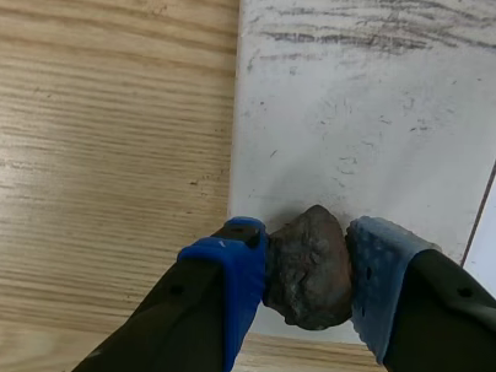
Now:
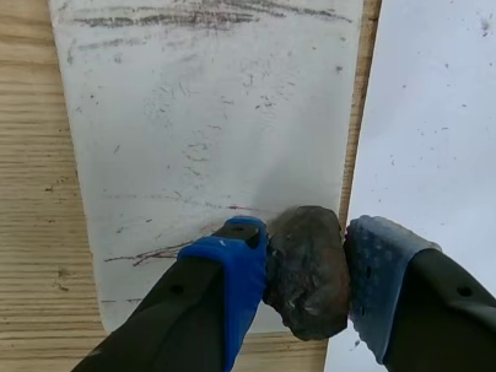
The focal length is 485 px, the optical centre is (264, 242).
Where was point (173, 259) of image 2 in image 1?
hidden
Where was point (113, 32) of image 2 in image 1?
[294, 46]
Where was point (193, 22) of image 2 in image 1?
[369, 44]
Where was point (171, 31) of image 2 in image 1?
[347, 50]
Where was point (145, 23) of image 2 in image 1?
[325, 41]
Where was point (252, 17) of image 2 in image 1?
[425, 45]
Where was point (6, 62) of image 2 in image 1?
[182, 63]
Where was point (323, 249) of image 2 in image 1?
moved
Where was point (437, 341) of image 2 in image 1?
on the gripper
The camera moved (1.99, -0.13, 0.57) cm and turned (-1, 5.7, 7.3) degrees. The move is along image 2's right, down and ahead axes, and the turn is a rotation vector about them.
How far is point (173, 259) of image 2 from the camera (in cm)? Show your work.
In image 1: hidden, so can't triangulate
Depth: about 11.9 cm
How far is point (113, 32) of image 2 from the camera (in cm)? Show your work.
In image 1: (294, 46)
Lens distortion: small
Corrected for the turn = (294, 46) rotated by (1, -5.7, -7.3) degrees = (220, 37)
Shift in x = 220 - 113 = 107 px
Pixels from centre = 220 - 264 = -44 px
Depth = (focal length * move right - pixels from centre * move ahead) / shift = (485 * 1.99 - (-44) * 0.57) / 107 = (965.15 - (-25.08)) / 107 = 990.23 / 107 = 9.3 cm
